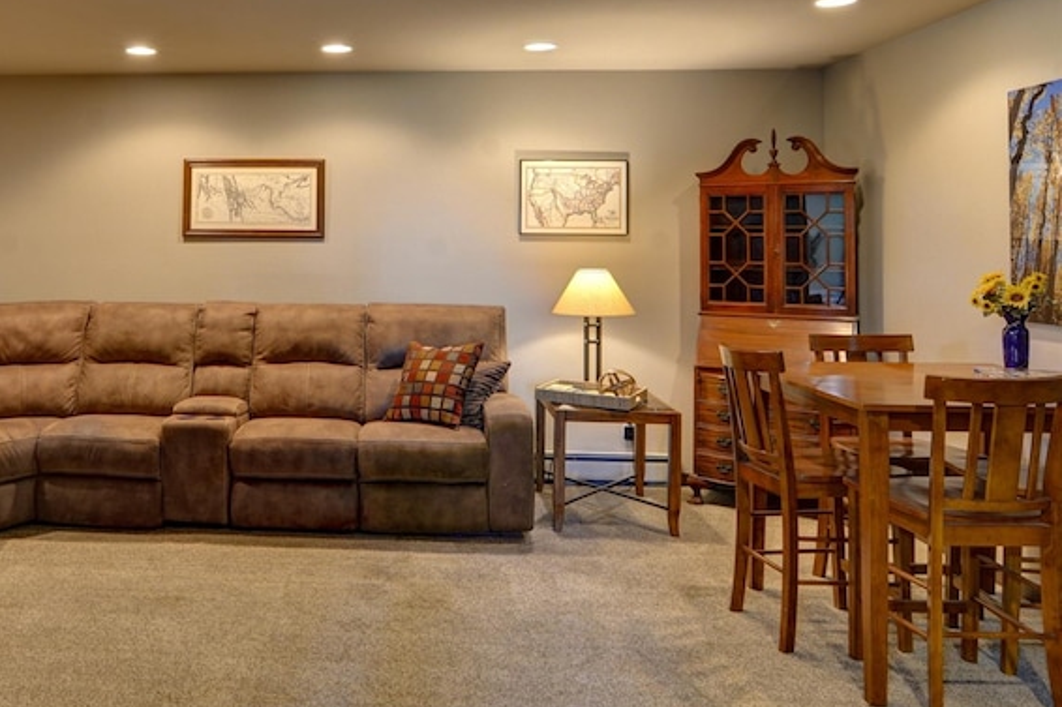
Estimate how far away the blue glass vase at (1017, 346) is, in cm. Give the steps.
Edge pixels: (1017, 315), (1017, 370)
Physical size ~ 19.8 cm
Size in the image = 370 - 315 = 55 px
Focal length ~ 740 px
Depth = focal length * physical size / size in the image = 740 * 19.8 / 55 = 266.4 cm
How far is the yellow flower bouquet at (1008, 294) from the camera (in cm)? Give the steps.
Edge pixels: (970, 296), (1043, 296)
Physical size ~ 26.2 cm
Size in the image = 1043 - 970 = 73 px
Depth = focal length * physical size / size in the image = 740 * 26.2 / 73 = 265.6 cm
